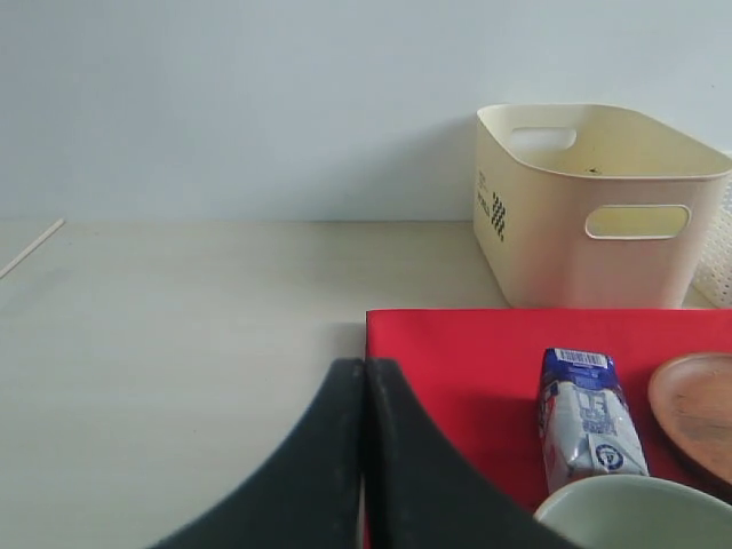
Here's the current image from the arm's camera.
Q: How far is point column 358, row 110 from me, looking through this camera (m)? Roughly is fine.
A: 0.62 m
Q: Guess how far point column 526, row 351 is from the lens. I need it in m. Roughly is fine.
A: 0.43 m
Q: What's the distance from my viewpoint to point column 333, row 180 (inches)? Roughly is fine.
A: 26 in
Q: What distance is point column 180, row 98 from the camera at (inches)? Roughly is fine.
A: 24 in
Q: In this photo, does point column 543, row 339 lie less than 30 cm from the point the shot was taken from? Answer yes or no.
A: no
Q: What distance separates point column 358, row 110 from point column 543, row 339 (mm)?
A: 326 mm
